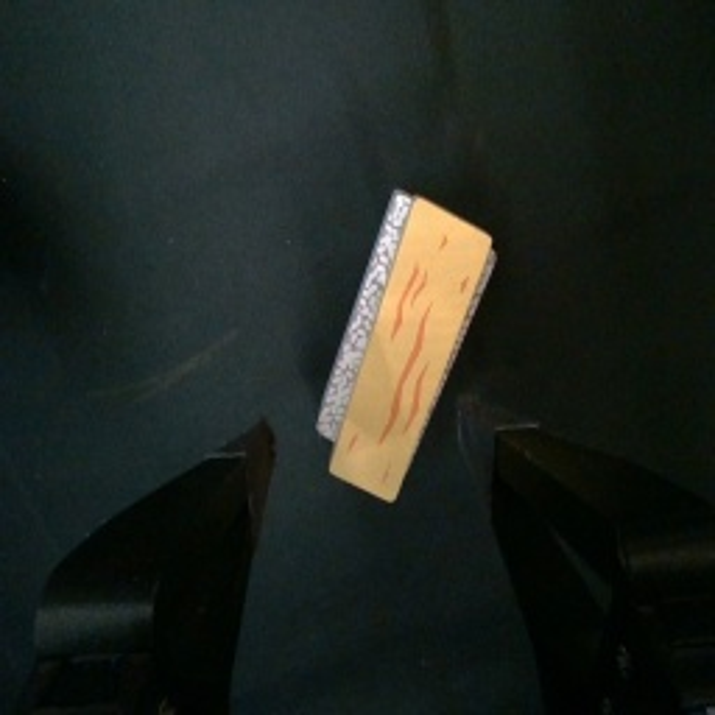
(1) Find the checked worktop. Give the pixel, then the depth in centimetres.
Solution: I can't find the checked worktop in this picture.
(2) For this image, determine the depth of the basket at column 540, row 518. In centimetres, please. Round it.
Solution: I'd need a view that shows the basket, and this one doesn't.
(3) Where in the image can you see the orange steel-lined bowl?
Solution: No orange steel-lined bowl in view, so I can't say.
